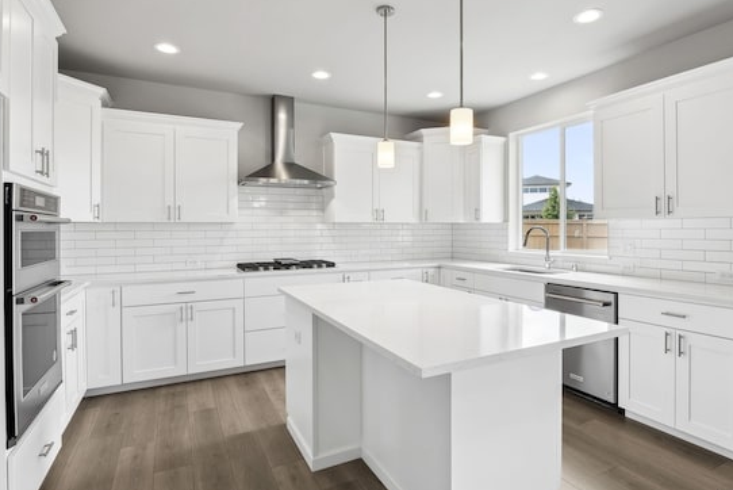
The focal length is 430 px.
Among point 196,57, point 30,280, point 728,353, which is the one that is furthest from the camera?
point 196,57

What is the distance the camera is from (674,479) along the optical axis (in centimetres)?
220

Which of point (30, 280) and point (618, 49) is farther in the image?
point (618, 49)

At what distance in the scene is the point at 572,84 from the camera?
3.90 metres

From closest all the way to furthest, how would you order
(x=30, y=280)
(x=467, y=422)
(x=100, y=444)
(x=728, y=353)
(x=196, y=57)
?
(x=467, y=422), (x=30, y=280), (x=728, y=353), (x=100, y=444), (x=196, y=57)

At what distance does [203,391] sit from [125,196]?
5.82 ft

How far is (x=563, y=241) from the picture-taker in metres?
4.22

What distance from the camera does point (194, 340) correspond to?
3819 millimetres

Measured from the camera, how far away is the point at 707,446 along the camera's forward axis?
2.47 metres

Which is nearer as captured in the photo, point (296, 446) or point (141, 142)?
point (296, 446)

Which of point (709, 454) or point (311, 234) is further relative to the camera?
point (311, 234)

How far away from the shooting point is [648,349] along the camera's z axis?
2.73 meters

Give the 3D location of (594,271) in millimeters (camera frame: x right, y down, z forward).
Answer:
(2050, 235, 3770)

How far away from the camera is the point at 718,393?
237 cm

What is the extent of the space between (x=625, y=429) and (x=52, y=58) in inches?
159

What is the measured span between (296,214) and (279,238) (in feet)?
1.09

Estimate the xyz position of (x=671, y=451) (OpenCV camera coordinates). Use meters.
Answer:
(1.81, 1.22, 2.48)

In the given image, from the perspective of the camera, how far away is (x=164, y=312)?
372 cm

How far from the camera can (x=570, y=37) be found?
3014 millimetres

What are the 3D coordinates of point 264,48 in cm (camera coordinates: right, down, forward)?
(-78, -151, 333)

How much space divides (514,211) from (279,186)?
2619 mm

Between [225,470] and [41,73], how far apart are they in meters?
2.24

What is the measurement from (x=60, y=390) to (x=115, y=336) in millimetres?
1134
